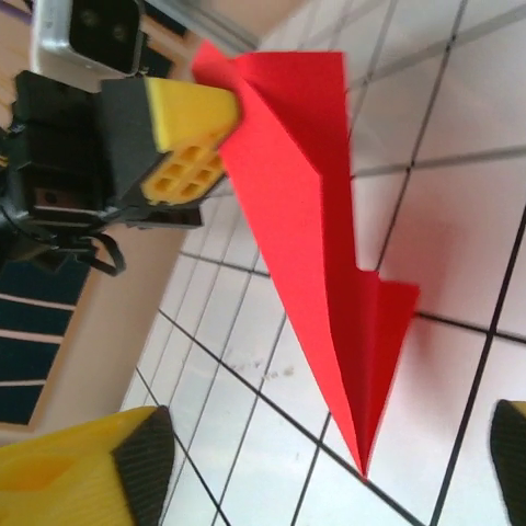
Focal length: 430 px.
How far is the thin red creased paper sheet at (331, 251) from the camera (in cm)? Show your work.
Physical span ≈ 17.2 cm
Edges: (263, 53), (384, 405)
Span in the image = √((384 - 263)² + (405 - 53)²) = 372 px
Depth = focal length × physical span / span in the image = 430 × 17.2 / 372 = 19.9 cm
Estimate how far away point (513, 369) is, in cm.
19.9
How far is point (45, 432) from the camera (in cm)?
69.8
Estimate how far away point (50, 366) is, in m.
0.693
